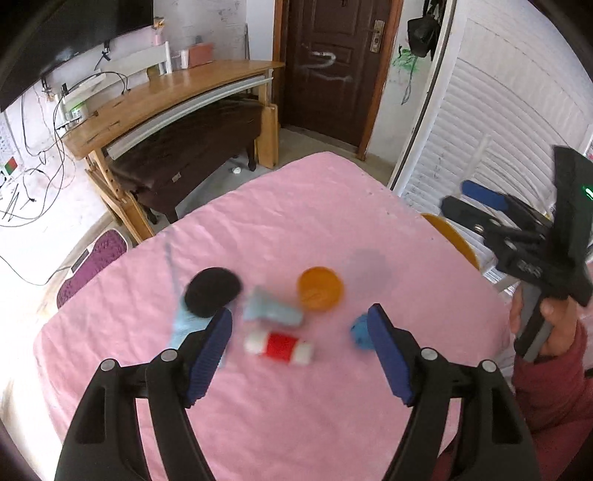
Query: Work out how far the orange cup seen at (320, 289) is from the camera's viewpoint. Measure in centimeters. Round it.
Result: around 20 centimeters
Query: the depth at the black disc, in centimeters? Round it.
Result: around 20 centimeters
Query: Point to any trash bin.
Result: I'd need a view that shows the trash bin, and this one doesn't.
